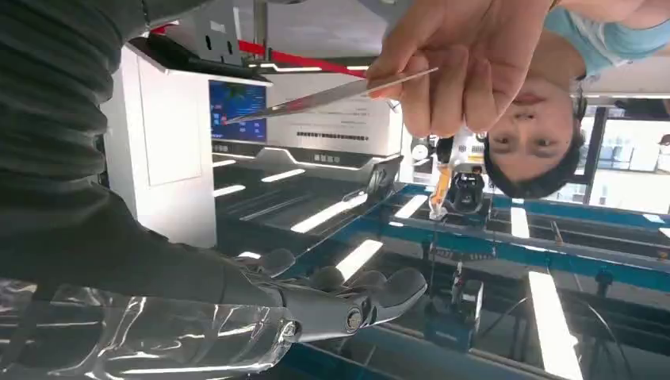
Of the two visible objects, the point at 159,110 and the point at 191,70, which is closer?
the point at 191,70

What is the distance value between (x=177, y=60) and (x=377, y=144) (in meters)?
6.492

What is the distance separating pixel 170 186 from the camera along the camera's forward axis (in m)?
3.432

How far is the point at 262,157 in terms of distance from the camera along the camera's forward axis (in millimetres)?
8292

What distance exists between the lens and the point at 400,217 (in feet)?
14.828

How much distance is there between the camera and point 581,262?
12.118 ft

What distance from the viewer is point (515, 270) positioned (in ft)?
12.827

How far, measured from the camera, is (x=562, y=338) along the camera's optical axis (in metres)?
2.277

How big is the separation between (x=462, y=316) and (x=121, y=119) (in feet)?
10.298

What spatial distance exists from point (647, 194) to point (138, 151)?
7.309 m

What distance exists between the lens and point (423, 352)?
233.6 centimetres

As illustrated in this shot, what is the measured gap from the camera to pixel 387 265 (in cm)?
378.7

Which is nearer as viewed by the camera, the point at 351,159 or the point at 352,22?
the point at 352,22

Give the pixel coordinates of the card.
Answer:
(331, 94)

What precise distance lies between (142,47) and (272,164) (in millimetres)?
7201

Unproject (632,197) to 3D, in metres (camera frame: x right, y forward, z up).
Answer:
(5.013, 5.715, -0.134)

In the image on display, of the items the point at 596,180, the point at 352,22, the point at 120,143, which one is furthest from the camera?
the point at 596,180

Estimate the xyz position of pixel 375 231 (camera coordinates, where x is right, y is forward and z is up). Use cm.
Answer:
(54.2, 460.7, -55.4)
